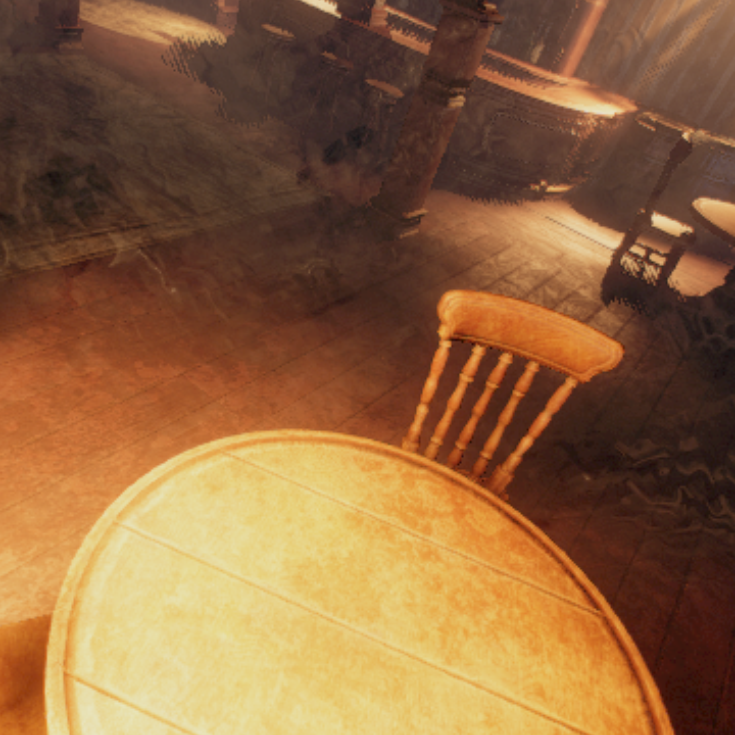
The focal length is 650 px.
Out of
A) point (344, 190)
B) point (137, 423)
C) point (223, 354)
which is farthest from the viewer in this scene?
point (344, 190)

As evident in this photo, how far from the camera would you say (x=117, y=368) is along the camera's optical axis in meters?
3.11

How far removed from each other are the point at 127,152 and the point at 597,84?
21.6 feet

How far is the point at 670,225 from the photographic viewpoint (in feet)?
21.3

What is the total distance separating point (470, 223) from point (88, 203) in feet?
11.7

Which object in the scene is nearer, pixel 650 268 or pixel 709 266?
pixel 650 268

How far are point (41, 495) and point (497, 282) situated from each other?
4.05 metres

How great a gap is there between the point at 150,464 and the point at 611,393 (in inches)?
125

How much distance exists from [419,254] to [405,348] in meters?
1.54

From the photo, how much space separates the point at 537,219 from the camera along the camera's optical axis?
724 cm

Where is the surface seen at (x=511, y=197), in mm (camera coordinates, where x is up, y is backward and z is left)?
(1828, -7595, -1522)

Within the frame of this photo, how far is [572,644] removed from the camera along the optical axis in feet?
5.31

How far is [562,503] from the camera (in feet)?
11.2

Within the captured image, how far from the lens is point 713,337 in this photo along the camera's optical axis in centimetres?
602

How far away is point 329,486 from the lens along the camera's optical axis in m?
1.78

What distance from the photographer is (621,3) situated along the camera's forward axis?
8.85 metres

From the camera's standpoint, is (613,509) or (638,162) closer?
(613,509)

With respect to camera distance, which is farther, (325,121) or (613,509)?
(325,121)

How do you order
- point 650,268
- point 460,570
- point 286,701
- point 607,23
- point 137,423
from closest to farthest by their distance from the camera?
point 286,701, point 460,570, point 137,423, point 650,268, point 607,23

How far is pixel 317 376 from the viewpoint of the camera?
11.9 feet

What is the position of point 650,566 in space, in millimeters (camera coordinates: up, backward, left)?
(-970, -3245, -1338)

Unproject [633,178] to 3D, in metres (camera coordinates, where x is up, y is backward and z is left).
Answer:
(2.08, -7.99, -2.93)

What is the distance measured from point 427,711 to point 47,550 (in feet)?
5.03
